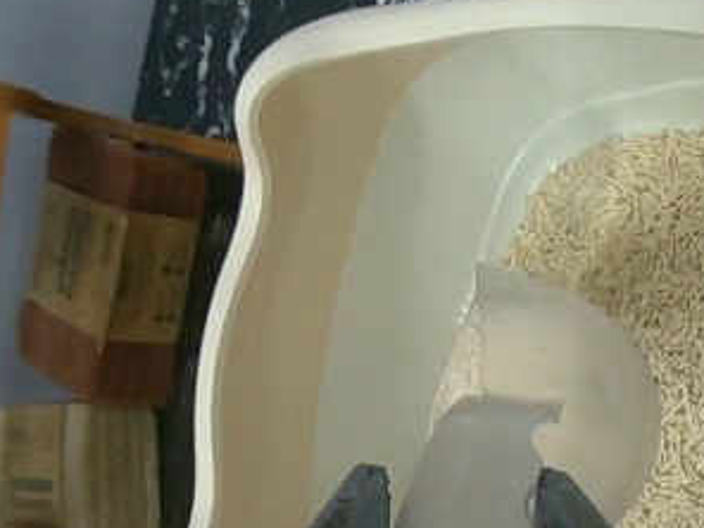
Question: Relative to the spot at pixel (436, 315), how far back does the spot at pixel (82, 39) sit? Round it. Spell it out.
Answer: Twenty-nine centimetres

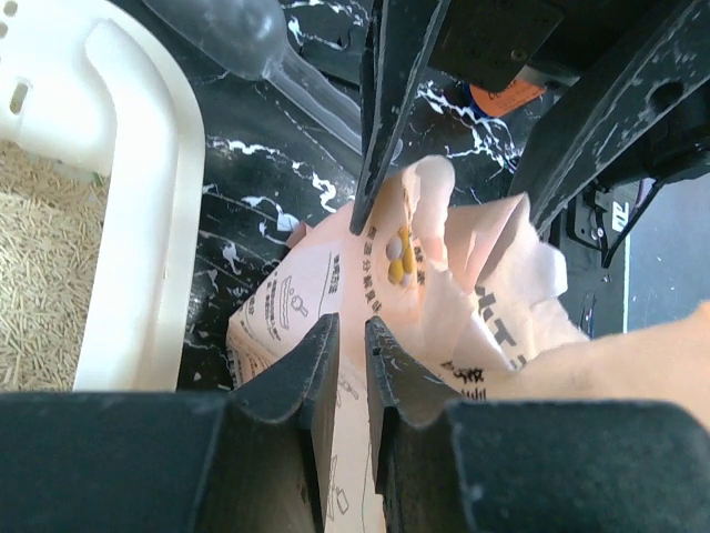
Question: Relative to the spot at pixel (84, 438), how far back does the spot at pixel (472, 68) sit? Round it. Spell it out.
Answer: Fourteen centimetres

